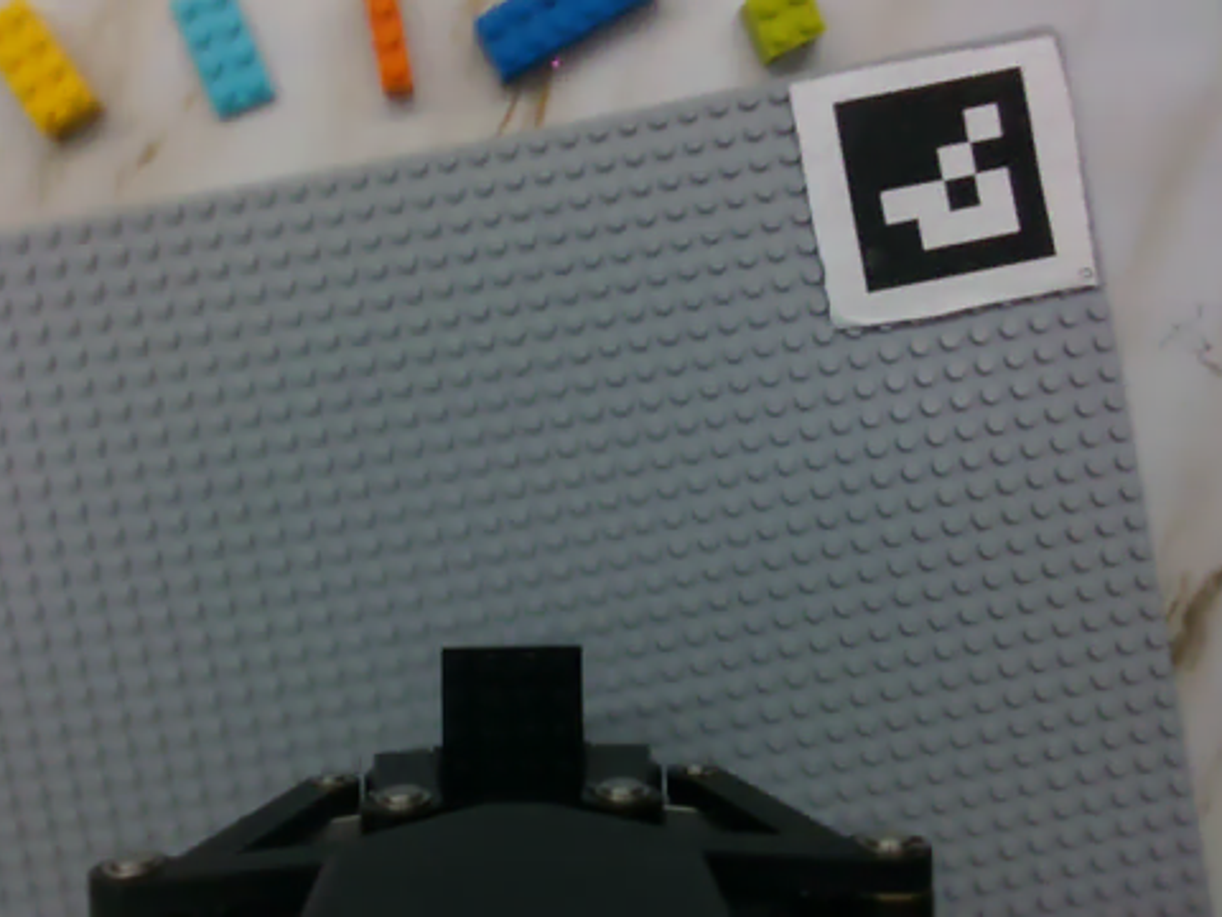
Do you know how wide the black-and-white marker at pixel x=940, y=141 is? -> 2.8 inches
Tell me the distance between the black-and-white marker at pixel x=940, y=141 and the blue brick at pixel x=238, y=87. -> 7.2 inches
